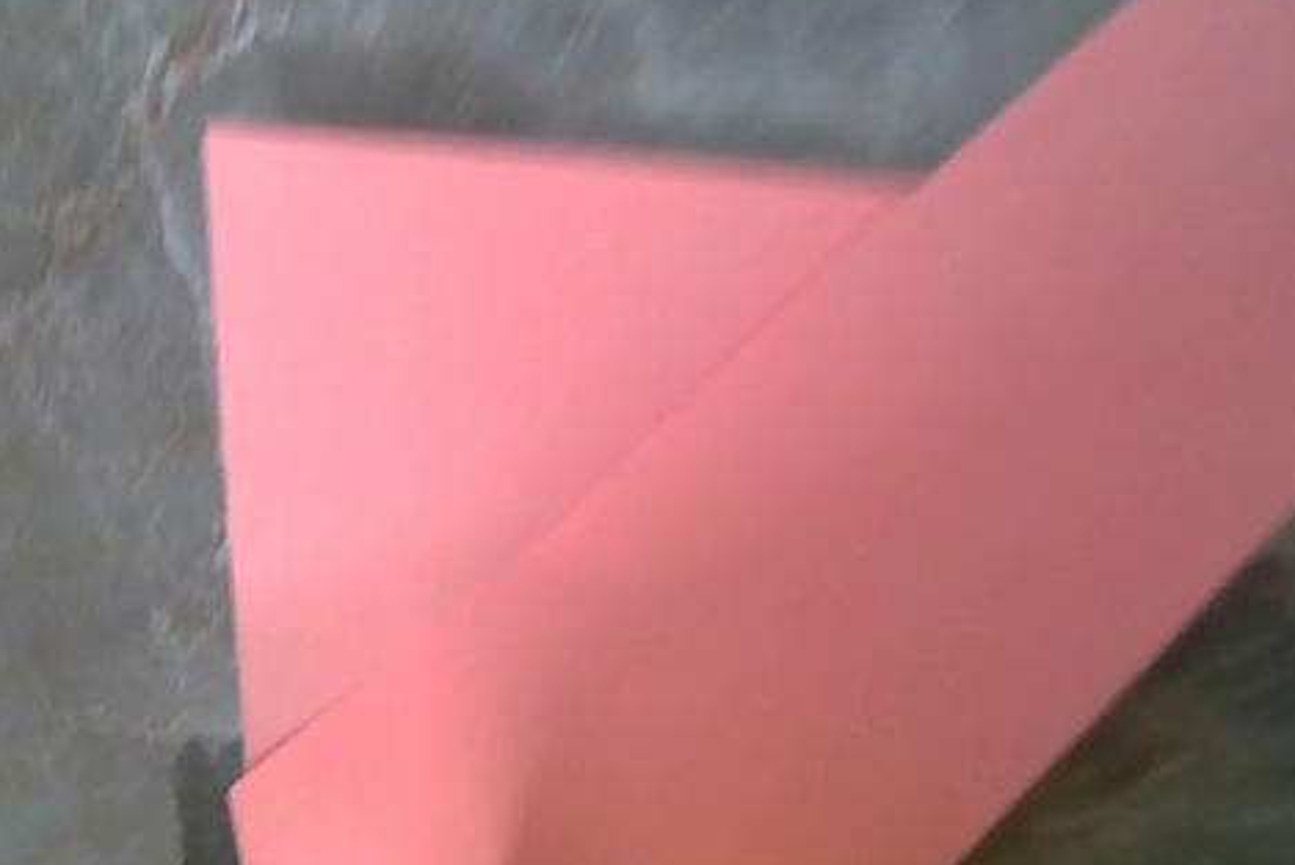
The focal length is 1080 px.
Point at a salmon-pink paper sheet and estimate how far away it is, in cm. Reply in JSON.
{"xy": [719, 728], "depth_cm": 7.6}
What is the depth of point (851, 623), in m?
0.07
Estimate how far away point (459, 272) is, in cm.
8.0
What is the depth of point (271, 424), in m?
0.10
